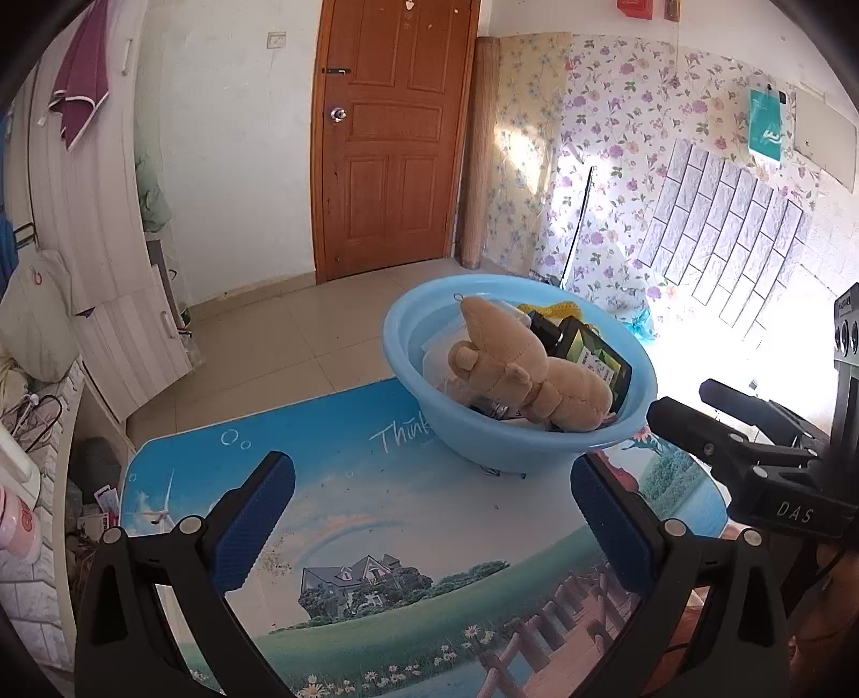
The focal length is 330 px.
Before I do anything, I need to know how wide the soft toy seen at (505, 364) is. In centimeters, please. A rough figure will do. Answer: around 4 cm
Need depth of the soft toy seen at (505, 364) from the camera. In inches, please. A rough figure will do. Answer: around 7 in
